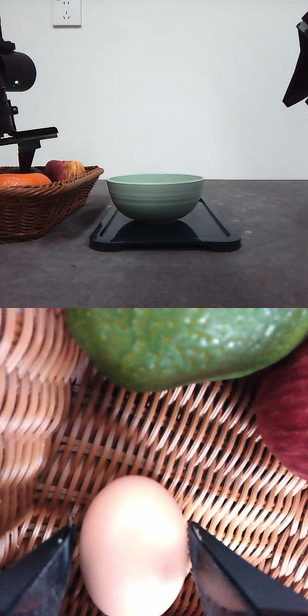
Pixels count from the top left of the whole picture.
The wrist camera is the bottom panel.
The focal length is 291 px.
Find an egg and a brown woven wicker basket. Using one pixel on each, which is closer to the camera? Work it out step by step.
Egg: pixel (133, 546), depth ≈ 10.3 cm
Brown woven wicker basket: pixel (133, 443), depth ≈ 13.2 cm
Compare the depths: 10.3 < 13.2
Answer: egg
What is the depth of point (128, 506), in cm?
10.7
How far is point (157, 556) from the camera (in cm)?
10.4
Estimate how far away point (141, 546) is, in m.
0.103
